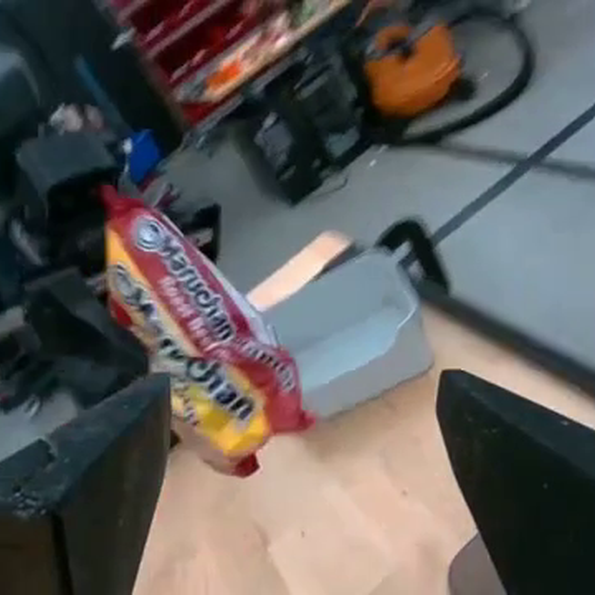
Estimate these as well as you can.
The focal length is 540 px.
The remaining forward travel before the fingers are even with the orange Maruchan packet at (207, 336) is 4.3 in.
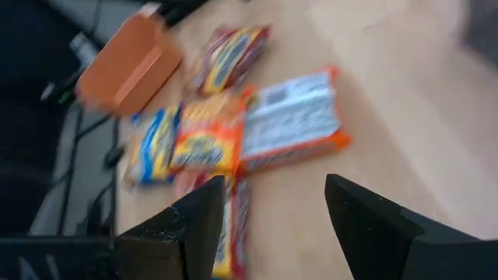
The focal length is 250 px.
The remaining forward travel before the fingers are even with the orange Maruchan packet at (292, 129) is 7.1 in.
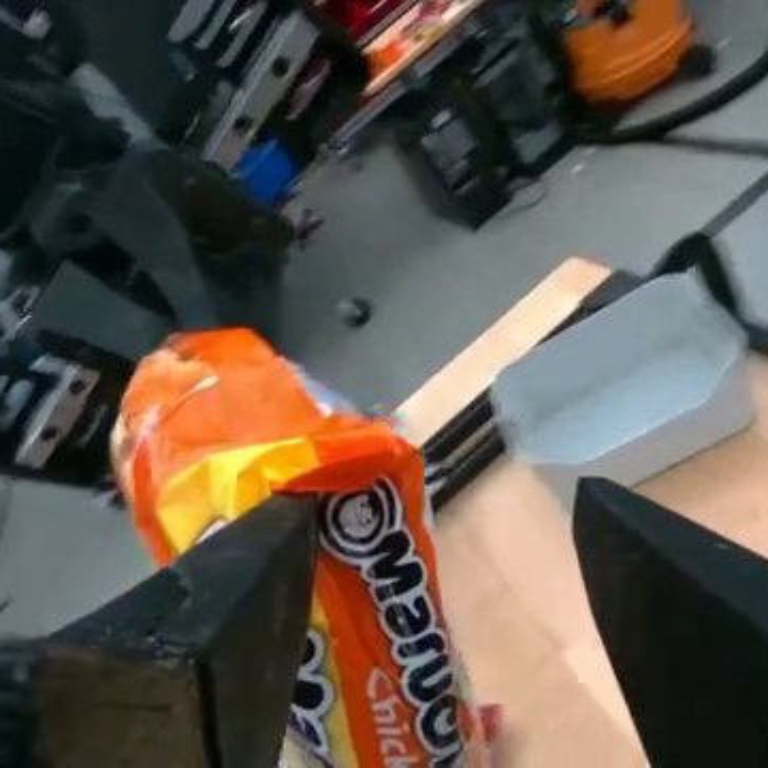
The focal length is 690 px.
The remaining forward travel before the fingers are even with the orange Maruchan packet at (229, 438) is 0.4 in.
